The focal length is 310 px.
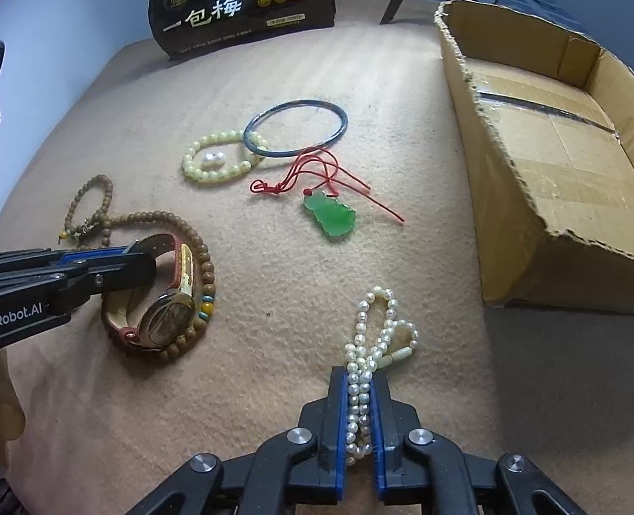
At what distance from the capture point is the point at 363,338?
4.94 inches

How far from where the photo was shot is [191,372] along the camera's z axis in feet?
0.44

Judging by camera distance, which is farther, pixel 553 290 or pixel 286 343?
pixel 286 343

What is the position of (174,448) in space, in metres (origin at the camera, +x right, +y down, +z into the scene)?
(-0.073, 0.089, 0.117)

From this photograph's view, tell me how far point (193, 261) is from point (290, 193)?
0.06 meters

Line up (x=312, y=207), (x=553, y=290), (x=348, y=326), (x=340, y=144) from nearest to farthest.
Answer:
(x=553, y=290) → (x=348, y=326) → (x=312, y=207) → (x=340, y=144)

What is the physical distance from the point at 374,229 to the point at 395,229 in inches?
0.40

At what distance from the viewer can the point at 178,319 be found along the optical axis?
137 mm

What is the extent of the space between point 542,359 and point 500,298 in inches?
1.57

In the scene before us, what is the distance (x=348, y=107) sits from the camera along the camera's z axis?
204mm

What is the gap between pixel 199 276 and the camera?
156mm

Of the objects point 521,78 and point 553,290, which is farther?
point 521,78

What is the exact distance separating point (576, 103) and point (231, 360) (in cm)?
33.0

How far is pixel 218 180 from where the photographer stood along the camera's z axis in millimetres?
189

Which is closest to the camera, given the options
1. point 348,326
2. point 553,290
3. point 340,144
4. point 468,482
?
point 468,482

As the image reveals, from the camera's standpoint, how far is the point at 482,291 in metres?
0.13

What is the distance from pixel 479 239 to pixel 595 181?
113 millimetres

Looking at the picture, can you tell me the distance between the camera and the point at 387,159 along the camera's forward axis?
0.564 feet

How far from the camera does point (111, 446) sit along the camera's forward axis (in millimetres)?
122

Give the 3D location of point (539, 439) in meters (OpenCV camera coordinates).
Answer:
(0.094, 0.076, 0.089)

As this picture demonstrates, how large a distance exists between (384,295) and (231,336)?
7.4cm

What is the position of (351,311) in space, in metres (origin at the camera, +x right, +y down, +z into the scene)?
(0.015, 0.024, 0.134)

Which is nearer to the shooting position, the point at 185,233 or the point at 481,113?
the point at 481,113
